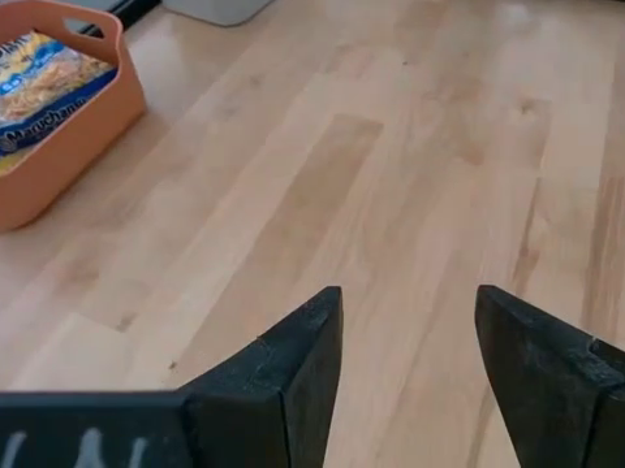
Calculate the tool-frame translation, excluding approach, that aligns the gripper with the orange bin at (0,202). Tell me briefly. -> The gripper should go 282 millimetres left and 24 millimetres down.
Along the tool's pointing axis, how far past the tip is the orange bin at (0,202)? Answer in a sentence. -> Ignoring sideways offset, the orange bin at (0,202) is ahead of the fingertips along the approach axis by 197 millimetres.
